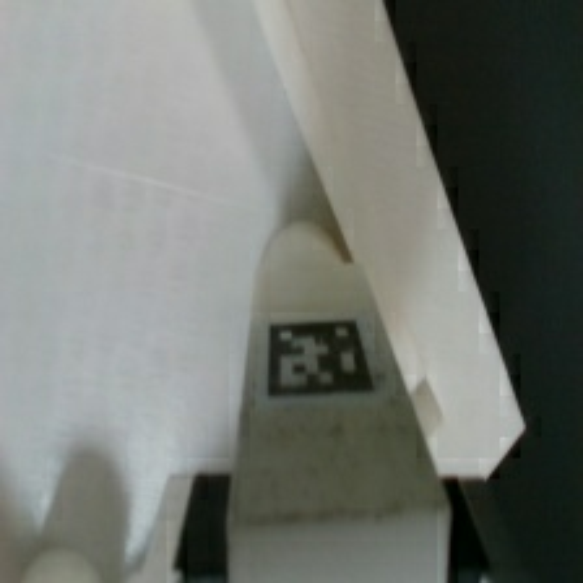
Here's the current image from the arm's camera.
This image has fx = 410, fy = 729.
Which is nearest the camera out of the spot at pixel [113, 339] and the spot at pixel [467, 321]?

That's the spot at pixel [467, 321].

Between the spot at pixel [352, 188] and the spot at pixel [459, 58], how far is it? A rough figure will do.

Estimated: 0.05 m.

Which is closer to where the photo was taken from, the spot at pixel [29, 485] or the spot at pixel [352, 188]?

Pretty sure it's the spot at pixel [352, 188].

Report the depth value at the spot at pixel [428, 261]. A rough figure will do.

0.12 m.

